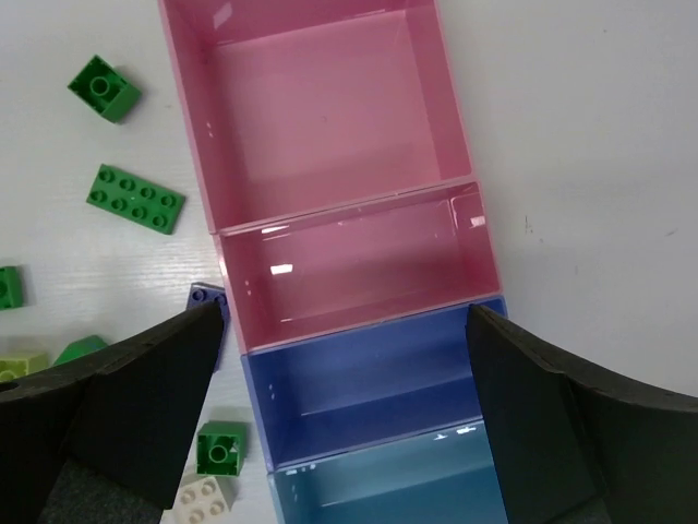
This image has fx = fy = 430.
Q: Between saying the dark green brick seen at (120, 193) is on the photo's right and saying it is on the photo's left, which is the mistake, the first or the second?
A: the first
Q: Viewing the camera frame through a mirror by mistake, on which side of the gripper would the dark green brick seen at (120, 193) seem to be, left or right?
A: right
